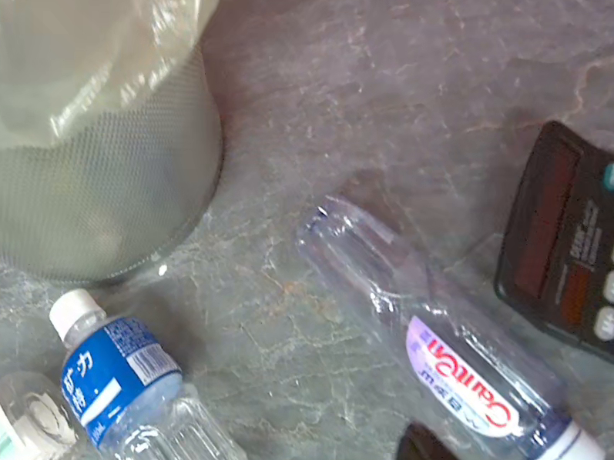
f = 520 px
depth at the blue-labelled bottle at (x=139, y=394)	0.294 metres.
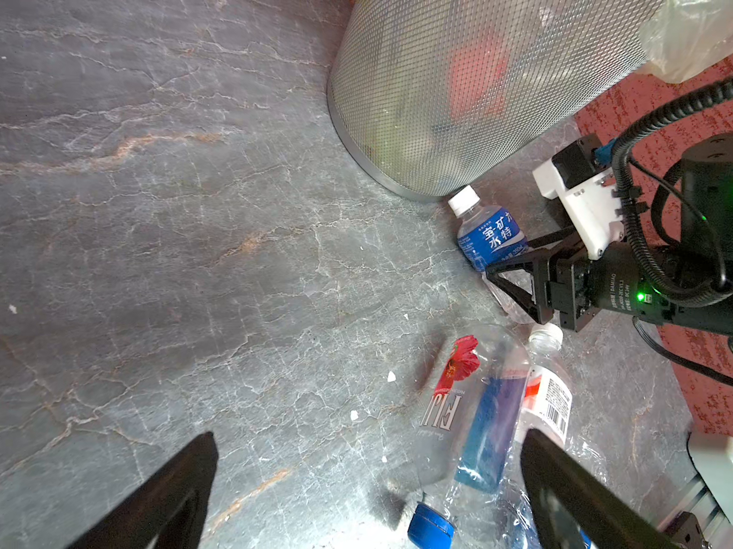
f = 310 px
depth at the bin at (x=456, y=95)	0.252 metres.
